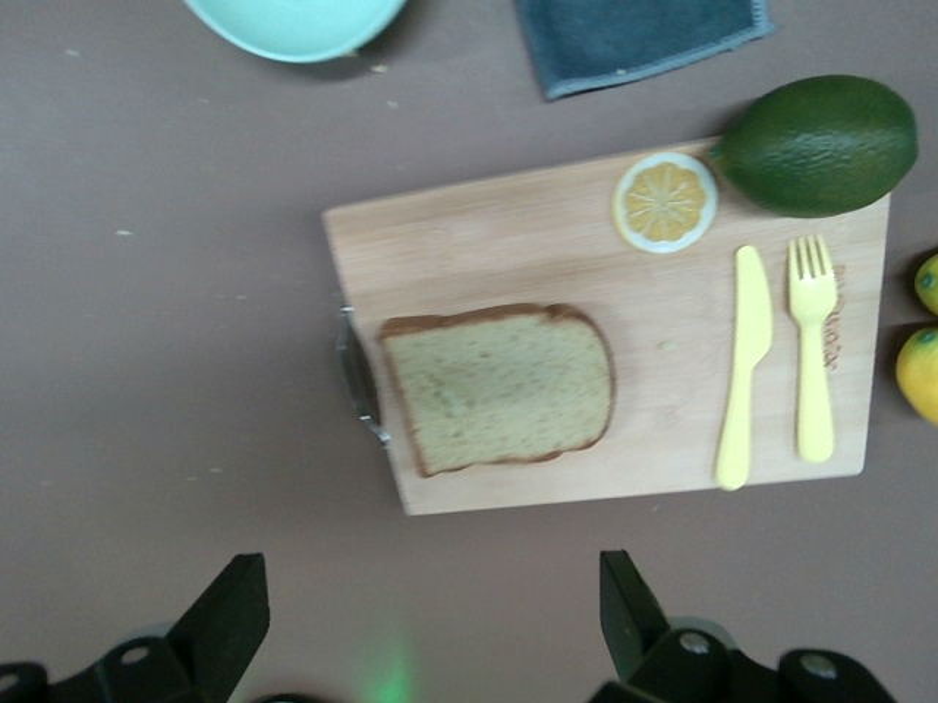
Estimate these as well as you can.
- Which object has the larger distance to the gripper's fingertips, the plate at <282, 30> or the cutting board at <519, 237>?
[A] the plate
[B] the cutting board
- [A] the plate
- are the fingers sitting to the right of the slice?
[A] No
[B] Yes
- [A] No
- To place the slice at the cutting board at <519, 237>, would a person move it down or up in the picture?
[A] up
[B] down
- [A] up
